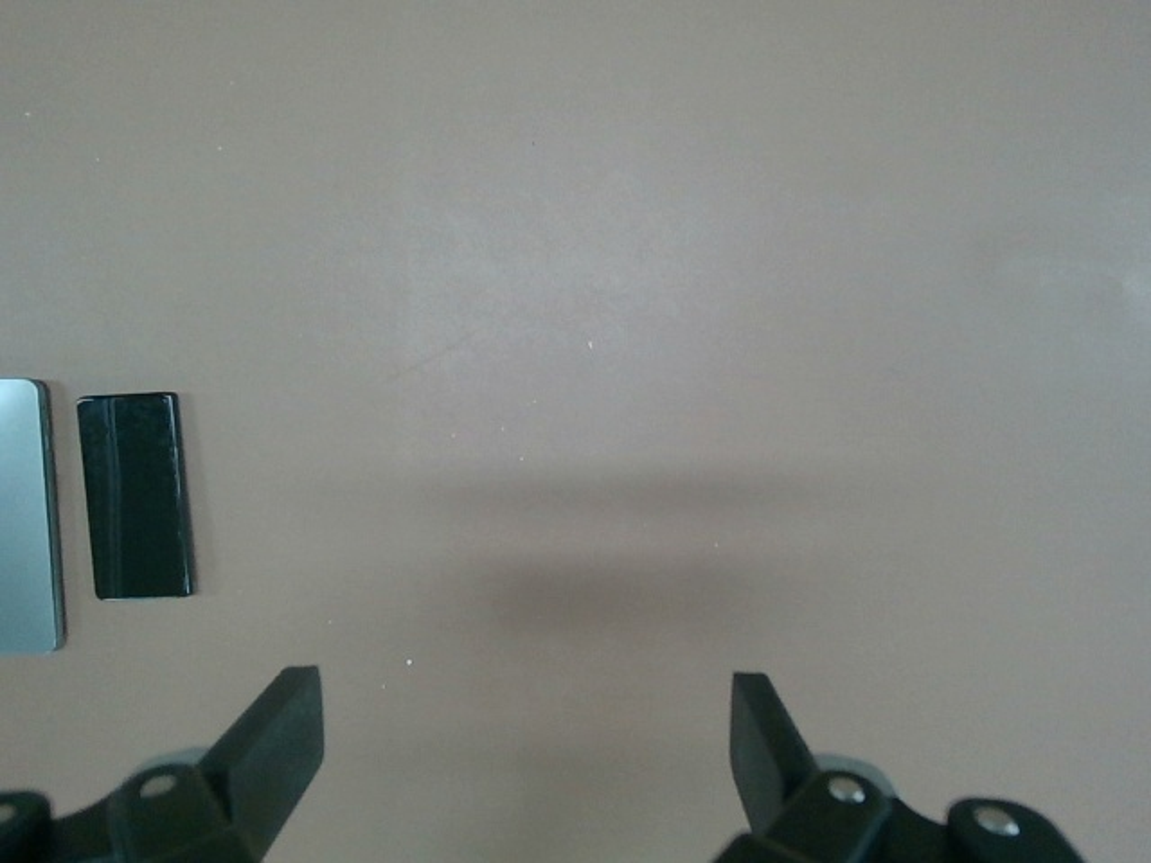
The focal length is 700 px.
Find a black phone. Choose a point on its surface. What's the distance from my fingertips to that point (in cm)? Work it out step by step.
Where the fingertips would meet: at (534, 687), depth: about 16.4 cm
Black phone: at (137, 495), depth: about 52.6 cm
Forward = object depth - fingertip depth = 52.6 - 16.4 = 36.2 cm
Right of the fingertips: about -32.6 cm
Down from the fingertips: about -1.3 cm
Total distance = sqrt(forward^2 + right^2 + down^2) = sqrt(36.2^2 + (-32.6)^2 + (-1.3)^2) = 48.7 cm
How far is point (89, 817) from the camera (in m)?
0.107
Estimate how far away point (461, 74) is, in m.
0.501
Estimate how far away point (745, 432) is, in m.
0.528
